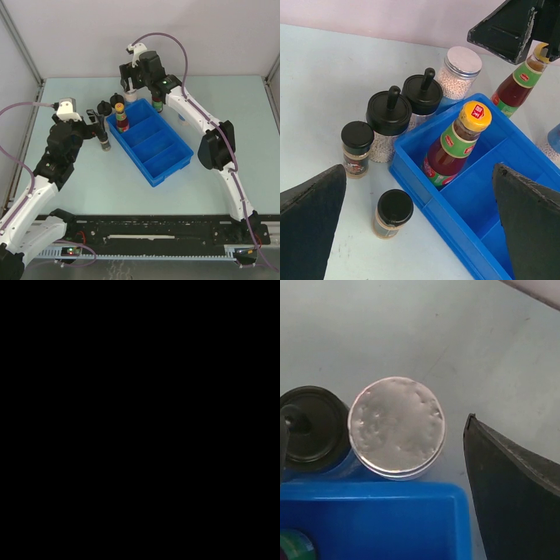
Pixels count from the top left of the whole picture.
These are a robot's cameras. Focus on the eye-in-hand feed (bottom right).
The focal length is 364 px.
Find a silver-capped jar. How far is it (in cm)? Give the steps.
Position in the image: (397, 427)
Edge pixels: (351, 405), (440, 450)
Size in the image = √((440 − 351)² + (450 − 405)²) = 100 px
Real size ≈ 5.7 cm
Distance from the camera = focal length × real size / size in the image = 364 × 5.7 / 100 = 20.7 cm
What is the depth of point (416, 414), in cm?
21.0
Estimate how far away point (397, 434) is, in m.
0.208
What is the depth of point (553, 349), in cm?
36.6
